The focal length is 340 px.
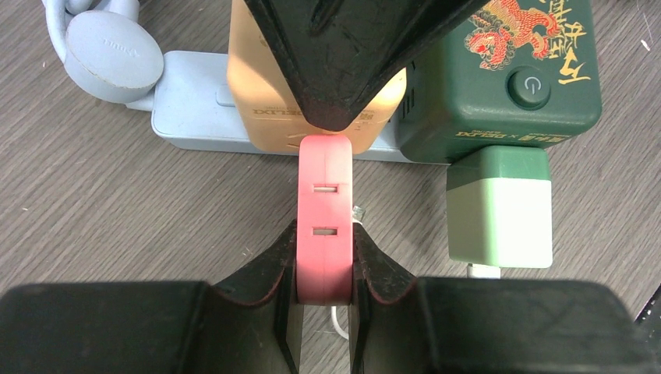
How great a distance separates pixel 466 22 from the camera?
0.11 meters

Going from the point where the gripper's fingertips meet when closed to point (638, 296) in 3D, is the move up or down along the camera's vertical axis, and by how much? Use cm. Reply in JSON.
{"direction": "down", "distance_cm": 4.6}

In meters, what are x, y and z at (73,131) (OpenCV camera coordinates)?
(-0.136, -0.031, 0.176)

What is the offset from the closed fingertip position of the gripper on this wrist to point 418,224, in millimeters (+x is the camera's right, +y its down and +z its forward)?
(53, 2, 40)

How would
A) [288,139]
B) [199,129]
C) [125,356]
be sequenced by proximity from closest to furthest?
[125,356] → [288,139] → [199,129]

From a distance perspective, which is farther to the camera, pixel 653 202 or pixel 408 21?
pixel 653 202

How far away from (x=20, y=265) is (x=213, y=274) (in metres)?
0.10

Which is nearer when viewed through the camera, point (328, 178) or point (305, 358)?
point (328, 178)

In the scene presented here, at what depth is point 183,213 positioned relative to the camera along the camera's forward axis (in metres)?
0.18

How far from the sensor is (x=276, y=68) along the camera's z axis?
101 millimetres

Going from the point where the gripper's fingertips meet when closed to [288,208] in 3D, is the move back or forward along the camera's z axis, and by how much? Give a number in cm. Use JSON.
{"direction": "forward", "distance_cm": 3.4}

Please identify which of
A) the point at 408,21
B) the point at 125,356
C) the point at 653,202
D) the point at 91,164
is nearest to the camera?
the point at 125,356

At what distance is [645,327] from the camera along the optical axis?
196 millimetres

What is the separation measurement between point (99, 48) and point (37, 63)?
7.6 cm

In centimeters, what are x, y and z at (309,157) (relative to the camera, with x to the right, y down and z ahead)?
(-0.6, -1.0, 10.3)

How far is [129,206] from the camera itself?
6.90 inches

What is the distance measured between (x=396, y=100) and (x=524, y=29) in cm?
5.2

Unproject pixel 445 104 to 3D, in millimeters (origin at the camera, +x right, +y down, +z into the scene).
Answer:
(38, -28, 110)

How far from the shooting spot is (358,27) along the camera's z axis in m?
0.07

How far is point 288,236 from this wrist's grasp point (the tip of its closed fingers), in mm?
31

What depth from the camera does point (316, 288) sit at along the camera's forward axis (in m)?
0.10

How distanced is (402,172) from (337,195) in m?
0.10

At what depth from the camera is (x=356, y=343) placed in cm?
8.1

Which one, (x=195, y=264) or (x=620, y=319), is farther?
(x=195, y=264)

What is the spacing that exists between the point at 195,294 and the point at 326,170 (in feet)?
0.23

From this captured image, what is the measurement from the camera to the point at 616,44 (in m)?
0.22

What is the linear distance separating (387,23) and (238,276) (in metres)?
0.07
